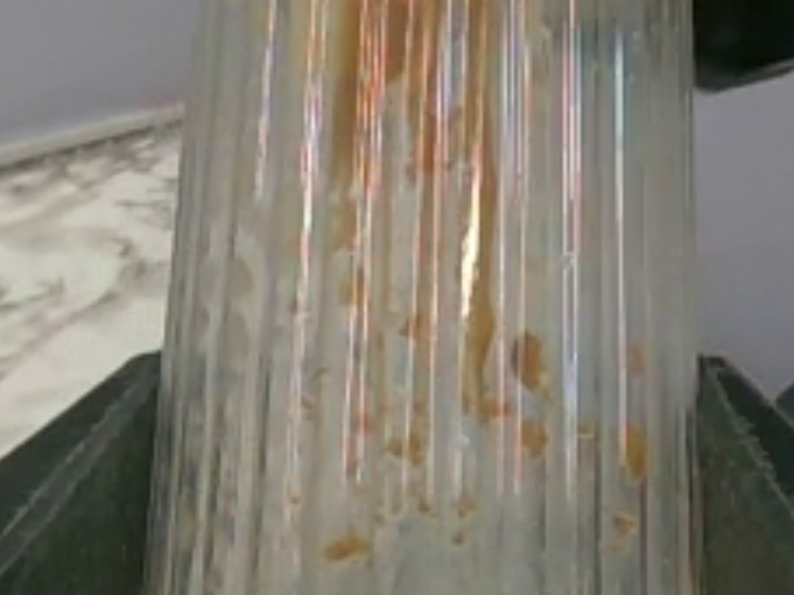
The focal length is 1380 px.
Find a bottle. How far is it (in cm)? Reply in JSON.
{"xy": [431, 372], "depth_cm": 11.3}
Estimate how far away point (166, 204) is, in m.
0.82
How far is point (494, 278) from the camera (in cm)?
11.6
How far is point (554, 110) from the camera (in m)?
0.12
